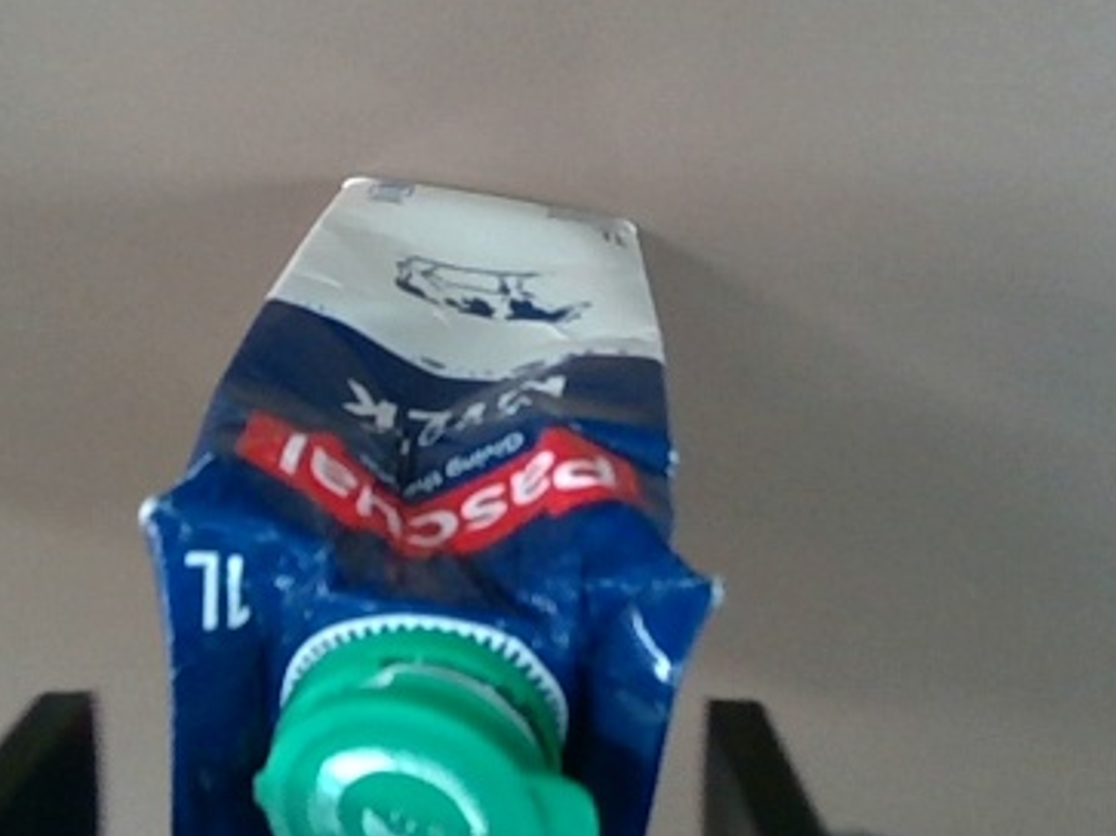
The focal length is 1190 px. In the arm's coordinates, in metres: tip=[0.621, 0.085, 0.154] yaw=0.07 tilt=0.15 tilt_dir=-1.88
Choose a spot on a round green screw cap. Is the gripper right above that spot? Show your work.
Round green screw cap: pixel (416, 797)
Where the gripper would land: (412, 741)
Offset right in the picture ≈ 0.007 m
Offset up in the picture ≈ 0.025 m (measured in the arm's xy plane; from this camera angle, the point appears below the landing spot)
Picture right, in the arm's axes = (cos(yaw), sin(yaw)) = (cos(0.07), sin(0.07)) = (0.998, 0.070)
Picture up, in the arm's axes = (-sin(yaw), cos(yaw)) = (-0.070, 0.998)
Move = offset right × picture right + offset up × picture up = 0.007 × (0.998, 0.070) + 0.025 × (-0.070, 0.998) = (0.005, 0.025) m
Target = tip + move = (0.621, 0.085) + (0.005, 0.025) = (0.626, 0.110) m
Length of the move = √(0.005² + 0.025²) = 0.025 m
Lined up (within 0.02 m)? 0.025 ≥ 0.02, so no
